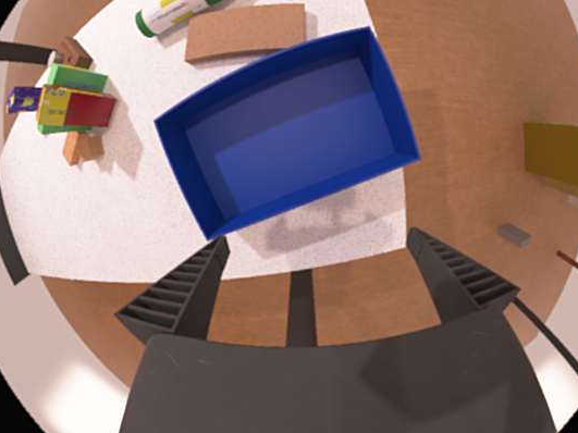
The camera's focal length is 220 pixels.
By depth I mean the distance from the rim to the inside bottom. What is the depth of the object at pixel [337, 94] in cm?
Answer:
6.8 cm.
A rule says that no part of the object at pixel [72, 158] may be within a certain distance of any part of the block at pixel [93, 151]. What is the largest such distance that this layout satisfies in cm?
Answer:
2.7 cm.
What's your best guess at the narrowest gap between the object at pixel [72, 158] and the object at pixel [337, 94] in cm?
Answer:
25.8 cm.
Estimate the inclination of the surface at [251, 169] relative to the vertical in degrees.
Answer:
90°.
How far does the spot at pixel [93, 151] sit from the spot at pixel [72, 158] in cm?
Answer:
9.9 cm.
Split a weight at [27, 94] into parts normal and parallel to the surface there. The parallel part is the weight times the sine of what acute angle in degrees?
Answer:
90°.
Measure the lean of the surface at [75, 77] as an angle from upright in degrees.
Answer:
0°.
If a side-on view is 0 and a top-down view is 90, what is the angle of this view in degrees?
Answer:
69°.
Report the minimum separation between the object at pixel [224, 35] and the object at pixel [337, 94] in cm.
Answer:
1.3 cm.
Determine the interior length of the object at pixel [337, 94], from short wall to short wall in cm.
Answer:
27.1 cm.
